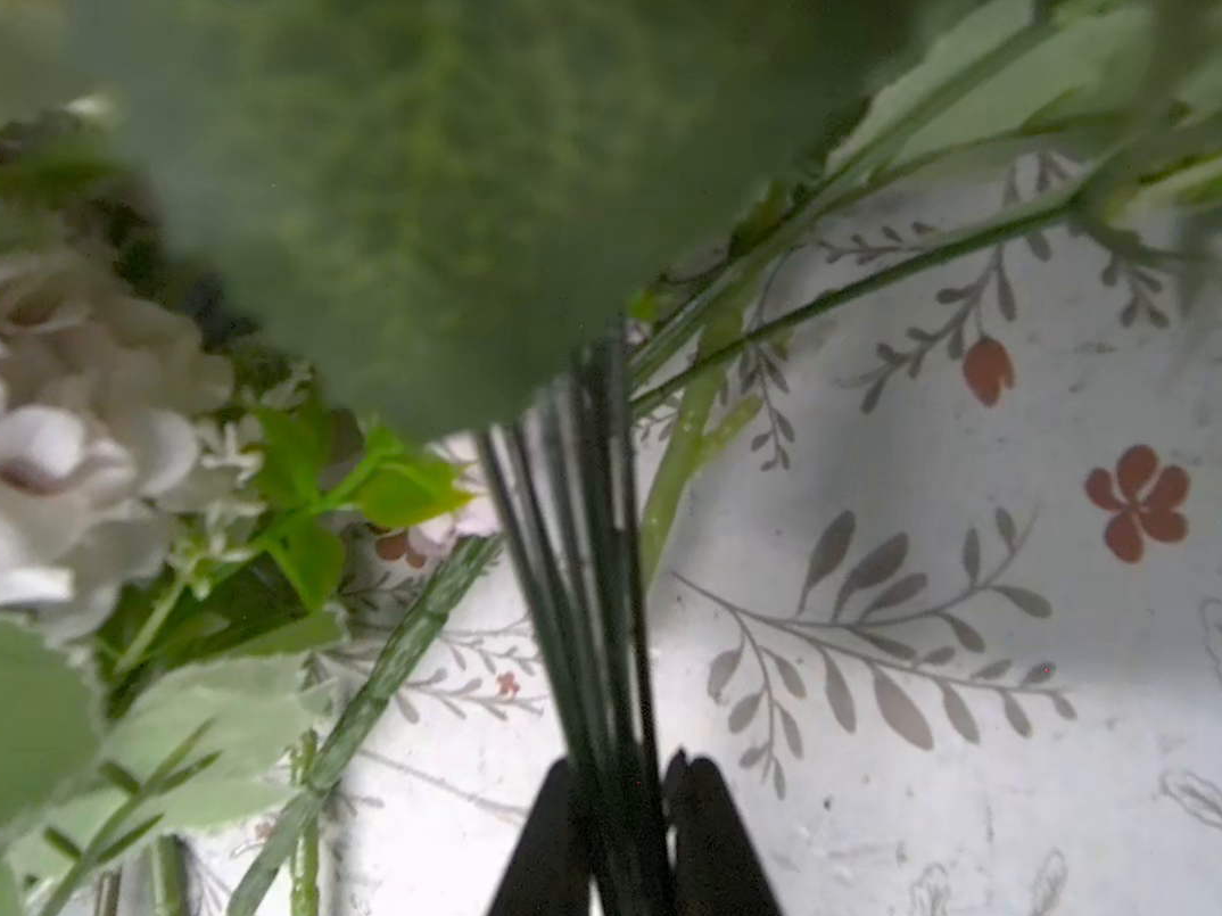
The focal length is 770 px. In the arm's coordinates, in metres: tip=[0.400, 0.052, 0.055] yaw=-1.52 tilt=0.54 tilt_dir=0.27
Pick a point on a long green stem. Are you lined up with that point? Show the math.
Long green stem: pixel (172, 914)
Going straight down, the gripper lands at: (628, 799)
Gap right in the image ~ -0.094 m
Gap up in the image ~ -0.045 m
Image right, in the arm's axes = (cos(yaw), sin(yaw)) = (cos(-1.52), sin(-1.52)) = (0.051, -0.999)
Image up, in the arm's axes = (-sin(yaw), cos(yaw)) = (0.999, 0.051)
Move = gap right * image right + gap up * image up = -0.094 * (0.051, -0.999) + (-0.045) * (0.999, 0.051) = (-0.050, 0.092) m
Target = tip + move = (0.400, 0.052) + (-0.050, 0.092) = (0.350, 0.144) m
Distance to move = sqrt((-0.050)**2 + 0.092**2) = 0.105 m
Lined up (within 0.02 m)? 0.105 >= 0.02, so no
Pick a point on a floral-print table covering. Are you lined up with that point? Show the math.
Floral-print table covering: pixel (1166, 791)
Going straight down, the gripper lands at: (628, 799)
Gap right in the image ~ 0.083 m
Gap up in the image ~ -0.013 m
Image right, in the arm's axes = (cos(yaw), sin(yaw)) = (cos(-1.52), sin(-1.52)) = (0.051, -0.999)
Image up, in the arm's axes = (-sin(yaw), cos(yaw)) = (0.999, 0.051)
Move = gap right * image right + gap up * image up = 0.083 * (0.051, -0.999) + (-0.013) * (0.999, 0.051) = (-0.009, -0.084) m
Target = tip + move = (0.400, 0.052) + (-0.009, -0.084) = (0.391, -0.032) m
Distance to move = sqrt((-0.009)**2 + (-0.084)**2) = 0.084 m
Lined up (within 0.02 m)? 0.084 >= 0.02, so no
